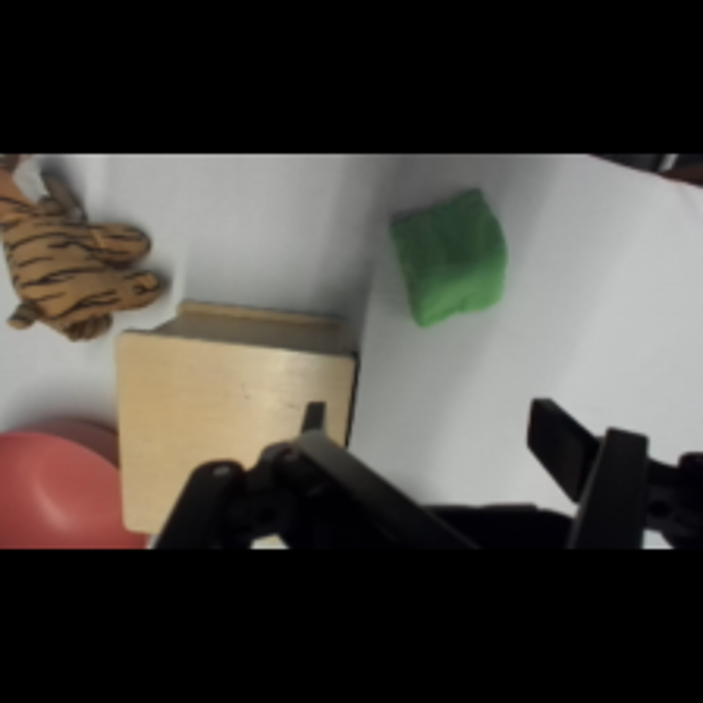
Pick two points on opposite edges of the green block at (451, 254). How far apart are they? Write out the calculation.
True size: about 9.1 cm
Endpoints: (438, 208), (469, 313)
Size in pixels = sqrt((469 - 438)^2 + (313 - 208)^2) = 109 px
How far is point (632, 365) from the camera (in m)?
0.37
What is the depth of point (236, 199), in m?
0.31
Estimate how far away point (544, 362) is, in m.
0.36
